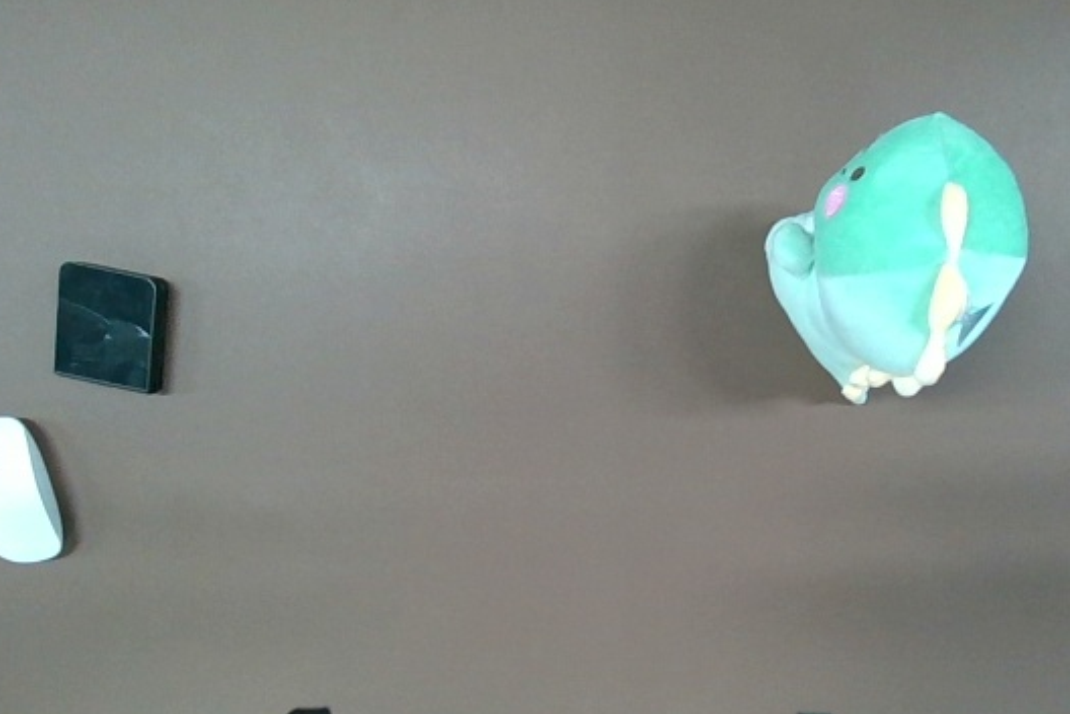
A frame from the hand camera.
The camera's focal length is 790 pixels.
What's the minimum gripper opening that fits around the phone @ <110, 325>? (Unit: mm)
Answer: The phone @ <110, 325>: about 78 mm.
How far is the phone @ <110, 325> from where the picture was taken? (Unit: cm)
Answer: Depth: 56.1 cm.
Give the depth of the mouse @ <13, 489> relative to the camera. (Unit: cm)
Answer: The depth is 57.7 cm.
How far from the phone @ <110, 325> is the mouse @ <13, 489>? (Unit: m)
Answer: My estimate is 0.146 m.
